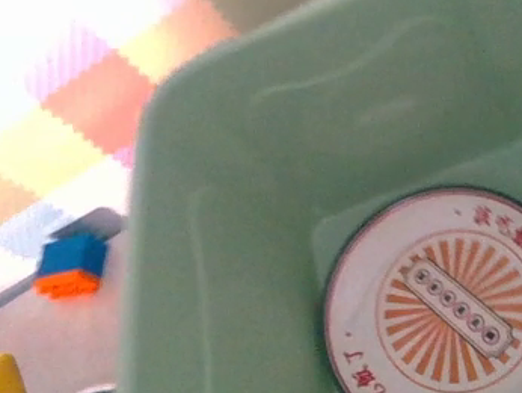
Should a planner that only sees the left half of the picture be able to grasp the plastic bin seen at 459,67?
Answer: no
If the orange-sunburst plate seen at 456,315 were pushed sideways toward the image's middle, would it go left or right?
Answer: left
